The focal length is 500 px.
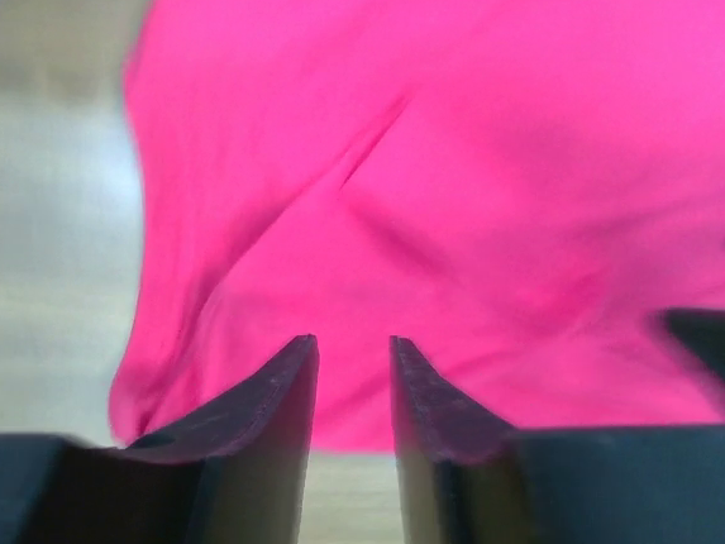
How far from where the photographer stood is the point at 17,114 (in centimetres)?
21.7

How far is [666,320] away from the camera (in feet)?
0.62

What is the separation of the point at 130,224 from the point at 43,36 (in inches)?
3.33

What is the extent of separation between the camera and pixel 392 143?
242 mm

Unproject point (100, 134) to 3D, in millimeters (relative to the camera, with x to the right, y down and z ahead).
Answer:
(-117, -61, 224)

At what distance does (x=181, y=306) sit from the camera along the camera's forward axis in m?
0.24

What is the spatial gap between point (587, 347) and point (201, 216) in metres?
0.22

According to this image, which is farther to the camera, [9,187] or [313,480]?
[313,480]

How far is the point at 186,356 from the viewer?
242mm

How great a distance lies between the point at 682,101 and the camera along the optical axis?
0.27 m

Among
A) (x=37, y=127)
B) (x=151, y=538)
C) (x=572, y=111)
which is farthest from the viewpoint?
(x=572, y=111)

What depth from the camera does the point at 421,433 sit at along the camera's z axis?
0.247 ft

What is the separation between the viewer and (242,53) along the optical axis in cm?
22.8

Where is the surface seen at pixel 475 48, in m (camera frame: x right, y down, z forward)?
(0.055, -0.108, 0.242)

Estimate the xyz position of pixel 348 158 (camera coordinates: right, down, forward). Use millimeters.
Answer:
(-7, -55, 242)

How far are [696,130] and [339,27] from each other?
0.659 feet

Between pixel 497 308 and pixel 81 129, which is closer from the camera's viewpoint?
pixel 81 129

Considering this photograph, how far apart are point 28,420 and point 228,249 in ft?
0.41

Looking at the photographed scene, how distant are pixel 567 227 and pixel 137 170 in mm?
216

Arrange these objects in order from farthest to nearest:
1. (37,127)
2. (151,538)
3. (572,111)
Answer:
(572,111), (37,127), (151,538)

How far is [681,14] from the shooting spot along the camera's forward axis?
25.8 cm

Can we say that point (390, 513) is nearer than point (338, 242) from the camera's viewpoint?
No

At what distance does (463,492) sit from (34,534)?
0.03 metres
